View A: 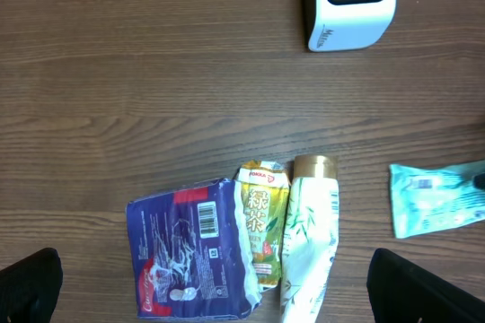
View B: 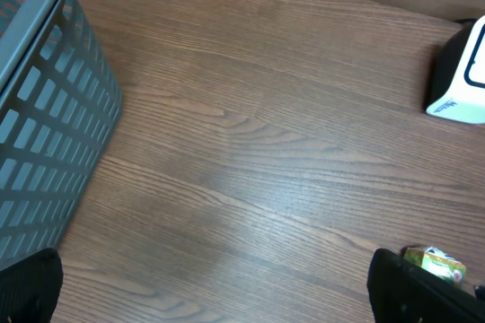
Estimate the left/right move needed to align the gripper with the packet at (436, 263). 30.2 cm to the right or so.
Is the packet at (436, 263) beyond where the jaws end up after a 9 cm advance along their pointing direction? yes
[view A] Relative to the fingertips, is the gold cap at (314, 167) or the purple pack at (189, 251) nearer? Closest is the purple pack.
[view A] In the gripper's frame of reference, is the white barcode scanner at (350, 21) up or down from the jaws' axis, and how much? Estimate: 7.1 cm up.
